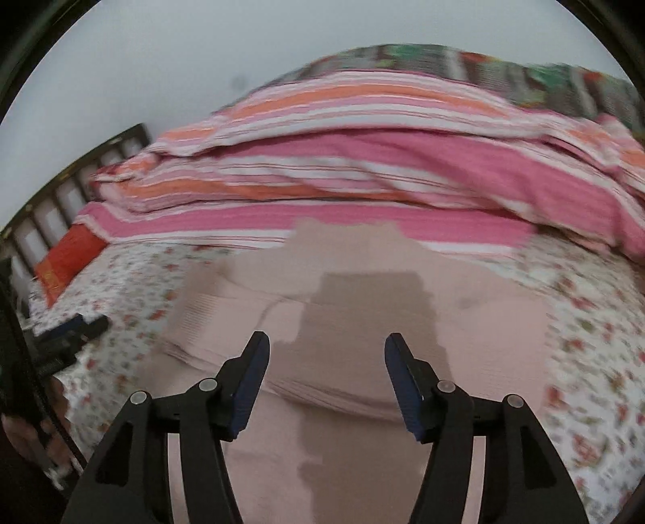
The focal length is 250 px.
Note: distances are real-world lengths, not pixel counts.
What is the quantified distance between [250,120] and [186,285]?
27.9 centimetres

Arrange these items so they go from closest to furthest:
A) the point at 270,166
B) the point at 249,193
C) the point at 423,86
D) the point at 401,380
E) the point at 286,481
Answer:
the point at 401,380 < the point at 286,481 < the point at 423,86 < the point at 270,166 < the point at 249,193

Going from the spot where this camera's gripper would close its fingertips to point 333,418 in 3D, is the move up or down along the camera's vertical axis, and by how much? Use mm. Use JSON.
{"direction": "down", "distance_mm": 68}

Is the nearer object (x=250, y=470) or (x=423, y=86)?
(x=250, y=470)

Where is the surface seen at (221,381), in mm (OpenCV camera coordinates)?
(-38, 38, 78)

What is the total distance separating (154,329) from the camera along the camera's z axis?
0.26 metres

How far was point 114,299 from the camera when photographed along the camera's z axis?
33.3cm

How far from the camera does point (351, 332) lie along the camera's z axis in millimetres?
215

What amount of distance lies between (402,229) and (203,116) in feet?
2.75

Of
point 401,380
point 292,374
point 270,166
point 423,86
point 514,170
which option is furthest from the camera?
point 270,166

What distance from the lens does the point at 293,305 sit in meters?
0.26

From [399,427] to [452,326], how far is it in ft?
0.35

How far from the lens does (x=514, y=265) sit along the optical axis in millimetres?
246

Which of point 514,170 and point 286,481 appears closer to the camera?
point 286,481

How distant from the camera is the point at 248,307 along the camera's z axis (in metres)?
0.26

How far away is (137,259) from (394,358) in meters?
0.55

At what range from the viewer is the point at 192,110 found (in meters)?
0.68

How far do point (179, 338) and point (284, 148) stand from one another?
0.30 meters

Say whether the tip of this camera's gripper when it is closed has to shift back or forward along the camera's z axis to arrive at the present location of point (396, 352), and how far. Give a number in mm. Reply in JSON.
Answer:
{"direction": "back", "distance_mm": 29}

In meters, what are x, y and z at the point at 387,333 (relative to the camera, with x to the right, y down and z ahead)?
(0.052, 0.051, 0.207)

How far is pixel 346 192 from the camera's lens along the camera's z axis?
35.0 cm

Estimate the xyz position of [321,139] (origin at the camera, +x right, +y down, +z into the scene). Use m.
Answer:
(-0.008, -0.190, 0.313)

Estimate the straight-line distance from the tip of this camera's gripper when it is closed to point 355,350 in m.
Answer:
0.08

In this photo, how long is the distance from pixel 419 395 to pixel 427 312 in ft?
0.53

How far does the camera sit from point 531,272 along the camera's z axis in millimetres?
232

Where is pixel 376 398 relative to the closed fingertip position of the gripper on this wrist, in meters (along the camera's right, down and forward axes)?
(0.034, 0.052, 0.032)

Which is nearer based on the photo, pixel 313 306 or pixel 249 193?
pixel 313 306
